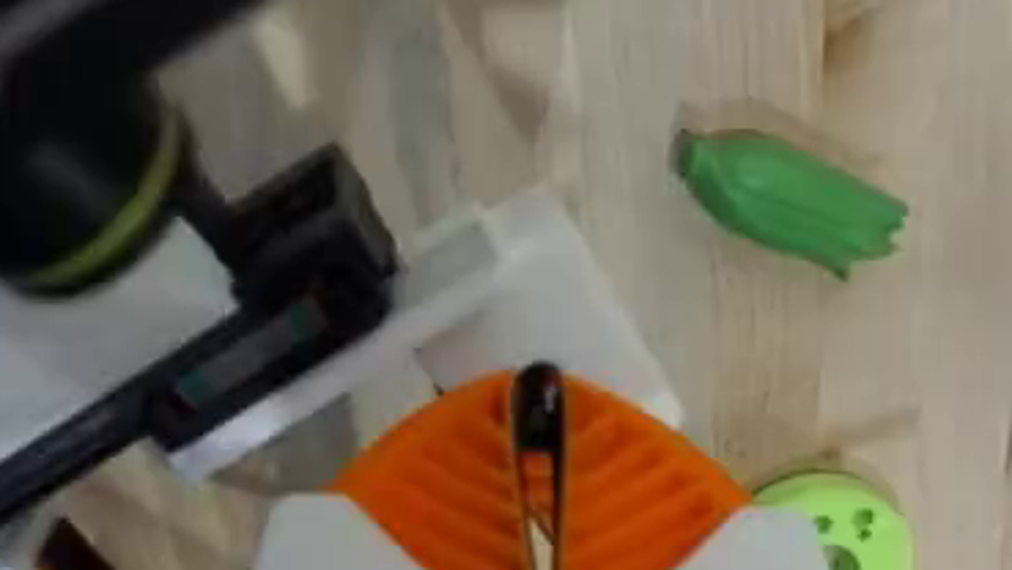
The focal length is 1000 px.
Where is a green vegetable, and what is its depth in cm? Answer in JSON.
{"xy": [769, 190], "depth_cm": 35.1}
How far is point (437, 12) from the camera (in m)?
0.344
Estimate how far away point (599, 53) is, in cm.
35.7
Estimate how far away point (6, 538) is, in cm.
20.9
